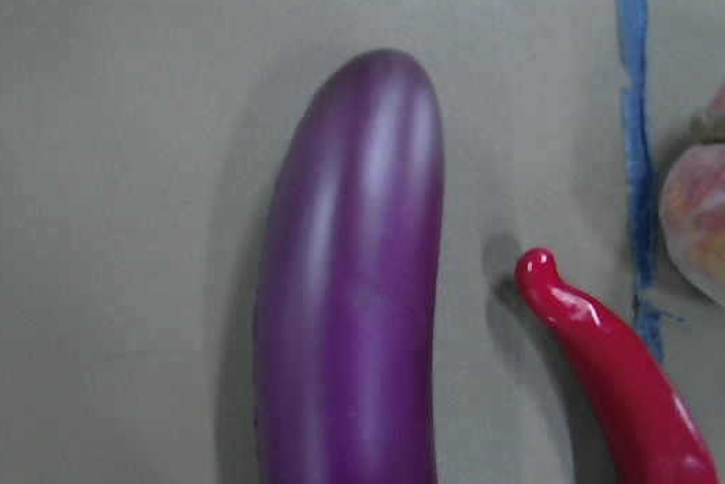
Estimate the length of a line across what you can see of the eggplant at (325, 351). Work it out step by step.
Physical span ≈ 4.1 cm
Edges: (254, 353), (430, 350)
Apparent span = √((430 − 254)² + (353 − 350)²) = 176 px
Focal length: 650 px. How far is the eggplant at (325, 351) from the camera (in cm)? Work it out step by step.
Distance from the camera = focal length × physical span / apparent span = 650 × 4.1 / 176 = 15.1 cm
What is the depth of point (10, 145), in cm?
16.4
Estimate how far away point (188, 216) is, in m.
0.170
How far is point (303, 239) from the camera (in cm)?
14.5
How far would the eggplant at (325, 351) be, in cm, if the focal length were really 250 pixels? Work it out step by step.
Distance from the camera = focal length × physical span / apparent span = 250 × 4.1 / 176 = 5.8 cm
